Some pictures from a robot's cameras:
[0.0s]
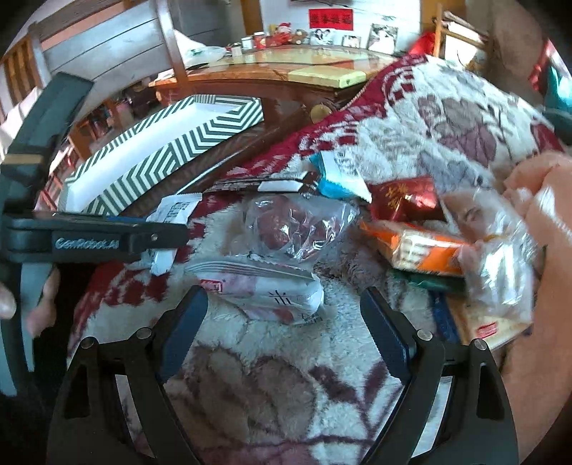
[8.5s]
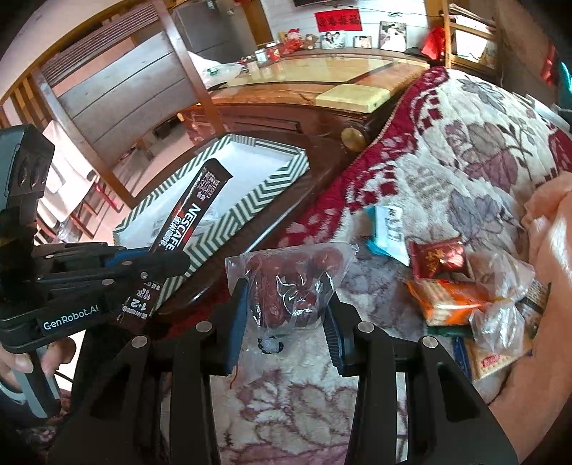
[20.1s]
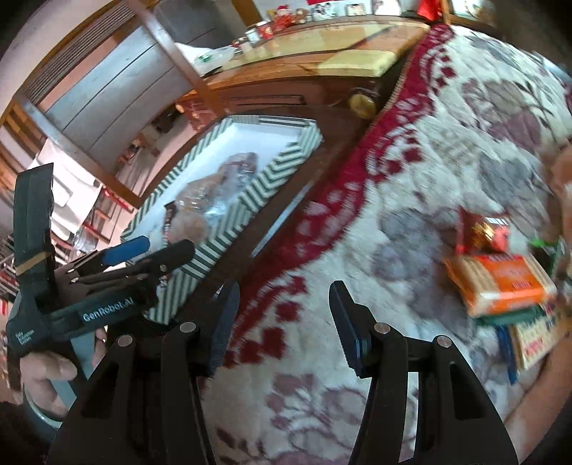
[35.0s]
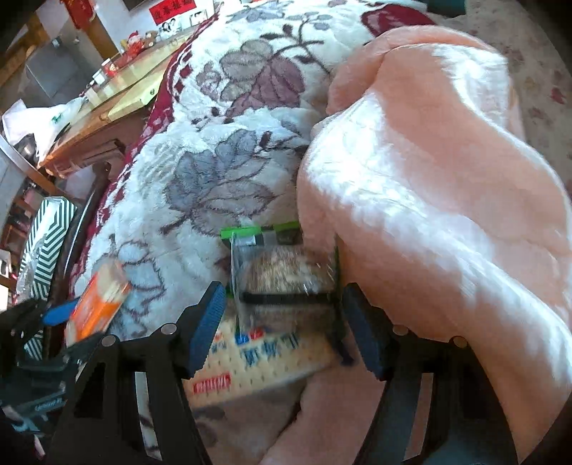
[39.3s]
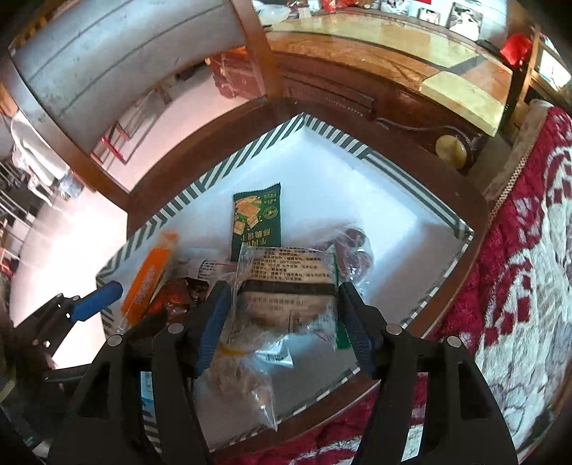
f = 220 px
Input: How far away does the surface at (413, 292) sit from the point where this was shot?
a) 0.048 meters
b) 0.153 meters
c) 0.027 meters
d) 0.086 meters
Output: b)
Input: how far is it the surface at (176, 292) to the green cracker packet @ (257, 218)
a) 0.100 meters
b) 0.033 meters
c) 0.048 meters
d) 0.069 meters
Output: a)
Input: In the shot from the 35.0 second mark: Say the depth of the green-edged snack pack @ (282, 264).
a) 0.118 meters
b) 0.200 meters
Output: a)
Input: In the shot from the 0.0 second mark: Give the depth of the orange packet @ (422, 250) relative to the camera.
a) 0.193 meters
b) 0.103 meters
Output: b)
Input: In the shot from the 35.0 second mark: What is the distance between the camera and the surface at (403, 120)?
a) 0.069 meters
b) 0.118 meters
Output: b)
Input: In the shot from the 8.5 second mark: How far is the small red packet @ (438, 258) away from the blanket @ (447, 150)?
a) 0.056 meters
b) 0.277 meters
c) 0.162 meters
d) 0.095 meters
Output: b)
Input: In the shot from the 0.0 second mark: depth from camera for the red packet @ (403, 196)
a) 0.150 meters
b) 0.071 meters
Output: a)
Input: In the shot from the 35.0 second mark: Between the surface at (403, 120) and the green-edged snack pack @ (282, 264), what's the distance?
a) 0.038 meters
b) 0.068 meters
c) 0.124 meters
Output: c)
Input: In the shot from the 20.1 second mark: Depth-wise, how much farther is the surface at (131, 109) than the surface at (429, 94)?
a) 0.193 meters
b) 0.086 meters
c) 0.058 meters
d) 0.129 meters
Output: b)
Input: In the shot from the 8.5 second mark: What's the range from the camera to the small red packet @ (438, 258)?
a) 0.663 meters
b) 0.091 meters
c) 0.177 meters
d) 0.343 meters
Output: c)
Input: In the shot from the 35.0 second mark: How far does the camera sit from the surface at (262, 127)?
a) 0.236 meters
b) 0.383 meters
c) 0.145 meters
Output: a)
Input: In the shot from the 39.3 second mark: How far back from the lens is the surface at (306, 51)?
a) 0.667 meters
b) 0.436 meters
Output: b)
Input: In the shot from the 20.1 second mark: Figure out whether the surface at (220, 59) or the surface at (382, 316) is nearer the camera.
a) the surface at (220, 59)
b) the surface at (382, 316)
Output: b)
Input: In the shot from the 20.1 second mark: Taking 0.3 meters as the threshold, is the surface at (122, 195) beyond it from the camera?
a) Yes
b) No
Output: a)
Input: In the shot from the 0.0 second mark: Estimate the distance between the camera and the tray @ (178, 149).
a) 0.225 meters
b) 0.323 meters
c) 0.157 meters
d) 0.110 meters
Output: a)
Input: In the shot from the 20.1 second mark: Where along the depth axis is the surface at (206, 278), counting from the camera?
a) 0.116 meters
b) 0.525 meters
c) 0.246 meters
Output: c)
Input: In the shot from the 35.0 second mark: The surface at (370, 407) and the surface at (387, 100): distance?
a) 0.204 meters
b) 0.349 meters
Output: a)
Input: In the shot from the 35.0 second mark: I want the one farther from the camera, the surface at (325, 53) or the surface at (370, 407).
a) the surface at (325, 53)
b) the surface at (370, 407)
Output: a)
